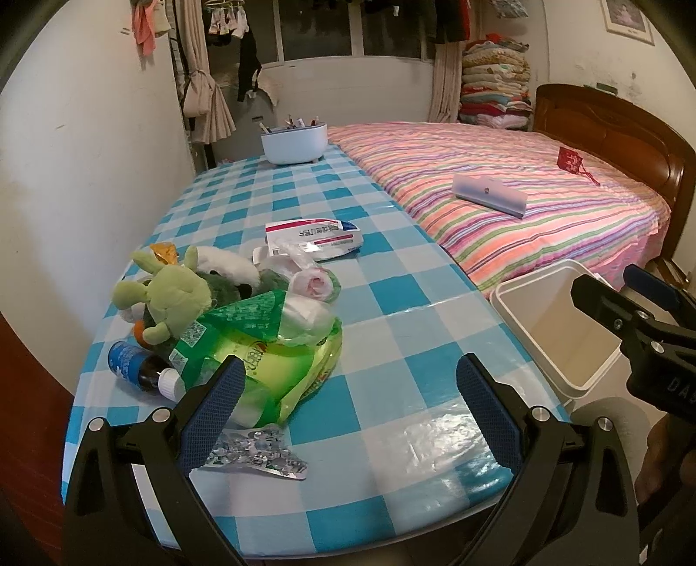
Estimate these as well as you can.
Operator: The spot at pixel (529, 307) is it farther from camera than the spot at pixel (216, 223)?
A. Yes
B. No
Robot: B.
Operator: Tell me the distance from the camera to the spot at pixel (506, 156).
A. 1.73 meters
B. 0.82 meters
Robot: B.
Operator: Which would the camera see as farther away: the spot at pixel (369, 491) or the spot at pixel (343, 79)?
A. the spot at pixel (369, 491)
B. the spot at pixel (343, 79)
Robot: B.
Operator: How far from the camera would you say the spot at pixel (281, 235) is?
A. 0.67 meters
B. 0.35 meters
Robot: B.
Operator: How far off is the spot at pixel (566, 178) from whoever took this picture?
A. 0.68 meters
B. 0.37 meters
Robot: A.
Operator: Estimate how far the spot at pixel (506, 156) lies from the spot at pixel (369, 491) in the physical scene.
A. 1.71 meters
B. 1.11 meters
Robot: B.
